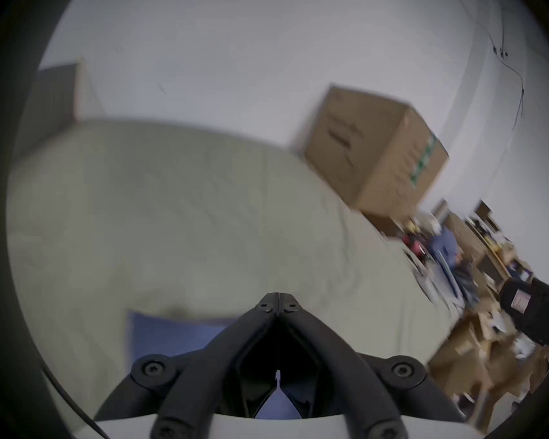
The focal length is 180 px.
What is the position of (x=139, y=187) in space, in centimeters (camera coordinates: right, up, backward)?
(-33.5, 7.7, -36.6)

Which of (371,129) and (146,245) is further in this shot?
(371,129)

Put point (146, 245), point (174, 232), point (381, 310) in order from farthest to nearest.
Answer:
point (381, 310), point (174, 232), point (146, 245)

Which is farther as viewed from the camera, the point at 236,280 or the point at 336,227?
the point at 336,227

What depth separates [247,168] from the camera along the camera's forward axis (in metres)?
0.651

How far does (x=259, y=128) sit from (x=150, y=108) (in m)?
0.649

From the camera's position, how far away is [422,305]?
1.352 ft

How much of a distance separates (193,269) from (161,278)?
5.8cm

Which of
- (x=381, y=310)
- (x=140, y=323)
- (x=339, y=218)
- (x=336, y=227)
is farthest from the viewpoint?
(x=339, y=218)

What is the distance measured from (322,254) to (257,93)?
90.1cm

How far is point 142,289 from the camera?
21.8cm

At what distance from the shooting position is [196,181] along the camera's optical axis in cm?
47.5

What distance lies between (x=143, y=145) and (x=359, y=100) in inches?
37.54

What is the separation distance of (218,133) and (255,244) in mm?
752

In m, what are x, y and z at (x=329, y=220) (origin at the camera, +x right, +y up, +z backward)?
(0.181, -0.005, -0.585)

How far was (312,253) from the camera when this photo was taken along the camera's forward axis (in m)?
0.428

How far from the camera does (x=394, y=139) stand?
54.0cm

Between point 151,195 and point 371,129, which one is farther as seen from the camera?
point 371,129

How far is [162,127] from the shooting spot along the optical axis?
2.298ft

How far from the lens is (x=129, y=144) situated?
489mm

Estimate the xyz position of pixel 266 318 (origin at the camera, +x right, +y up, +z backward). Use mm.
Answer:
(-4, -50, -83)

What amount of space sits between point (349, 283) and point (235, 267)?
26.8 centimetres

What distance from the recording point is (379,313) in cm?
34.4
